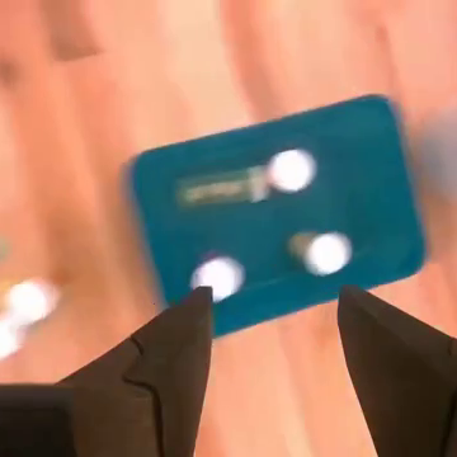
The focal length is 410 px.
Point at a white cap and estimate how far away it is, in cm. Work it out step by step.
Location: (220, 273)
Edge pixels: (199, 265), (237, 288)
Size in the image = sqrt((237 - 199)^2 + (288 - 265)^2) = 44 px
Real size ≈ 2.9 cm
Distance from the camera = focal length * real size / size in the image = 410 * 2.9 / 44 = 27.0 cm
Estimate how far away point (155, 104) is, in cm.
31.7
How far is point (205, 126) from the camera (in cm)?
32.4
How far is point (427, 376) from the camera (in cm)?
6.5
